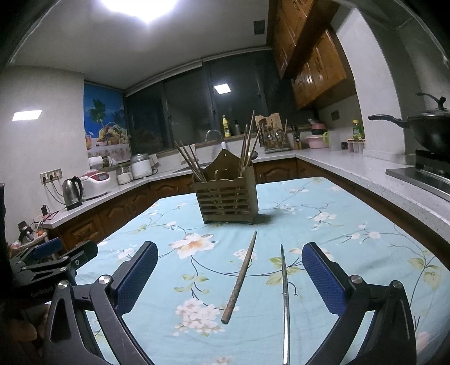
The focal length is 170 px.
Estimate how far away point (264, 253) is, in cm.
28.8
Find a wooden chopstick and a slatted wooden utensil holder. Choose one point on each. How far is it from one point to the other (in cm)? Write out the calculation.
Wooden chopstick: pixel (227, 313), depth ~ 17.6 cm
Slatted wooden utensil holder: pixel (227, 198), depth ~ 42.0 cm
Gap in the image plane ~ 13.6 cm
Depth gap = 42.0 - 17.6 = 24.4 cm
Total distance = sqrt(gap in the image plane**2 + depth gap**2) = sqrt(13.6**2 + 24.4**2) = 27.9 cm
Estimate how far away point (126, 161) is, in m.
2.143
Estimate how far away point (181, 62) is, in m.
1.822
